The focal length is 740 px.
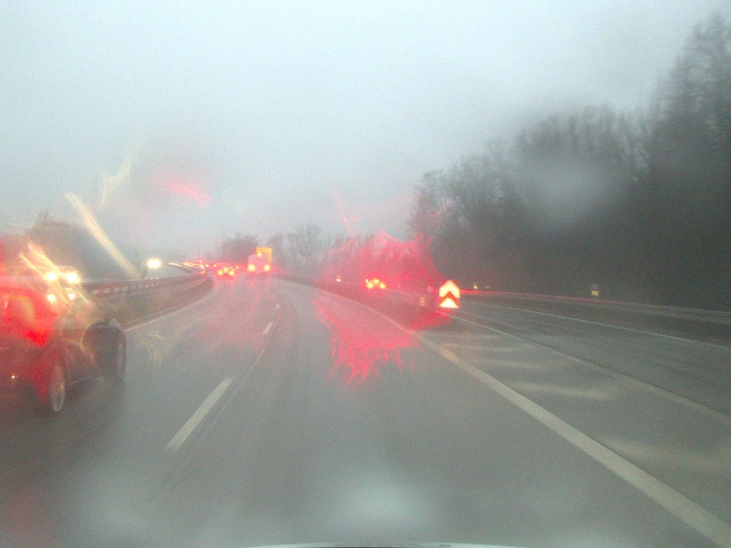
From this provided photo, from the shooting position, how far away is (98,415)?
7.75 m

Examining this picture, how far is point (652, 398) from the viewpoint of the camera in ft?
29.4

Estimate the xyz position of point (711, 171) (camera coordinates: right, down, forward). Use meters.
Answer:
(15.78, -4.47, 33.85)

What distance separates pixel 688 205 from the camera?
34247 mm

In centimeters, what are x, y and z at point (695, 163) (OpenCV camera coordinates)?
(1496, -479, 3370)

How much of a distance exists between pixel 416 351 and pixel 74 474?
16.1 m

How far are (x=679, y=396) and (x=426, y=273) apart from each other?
12.3 meters

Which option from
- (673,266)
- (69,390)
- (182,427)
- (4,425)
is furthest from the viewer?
(673,266)

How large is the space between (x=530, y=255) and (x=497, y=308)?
1.70 metres

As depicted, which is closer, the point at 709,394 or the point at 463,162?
the point at 709,394

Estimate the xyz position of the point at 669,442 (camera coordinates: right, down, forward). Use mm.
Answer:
(2704, 1429, 6612)

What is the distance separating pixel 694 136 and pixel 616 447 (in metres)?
31.8

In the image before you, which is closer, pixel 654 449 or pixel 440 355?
pixel 654 449

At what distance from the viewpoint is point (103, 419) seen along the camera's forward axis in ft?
25.8

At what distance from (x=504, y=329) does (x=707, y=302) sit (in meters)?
11.3

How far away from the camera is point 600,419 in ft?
24.2

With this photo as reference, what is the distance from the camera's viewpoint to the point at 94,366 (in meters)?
8.86

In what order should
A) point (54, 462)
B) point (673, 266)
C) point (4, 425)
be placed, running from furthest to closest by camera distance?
point (673, 266)
point (4, 425)
point (54, 462)

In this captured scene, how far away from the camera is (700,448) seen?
251 inches

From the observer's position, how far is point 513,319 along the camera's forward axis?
2082 cm

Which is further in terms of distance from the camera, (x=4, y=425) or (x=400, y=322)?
(x=400, y=322)

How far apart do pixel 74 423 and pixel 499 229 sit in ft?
50.8

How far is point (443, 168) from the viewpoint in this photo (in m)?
21.0
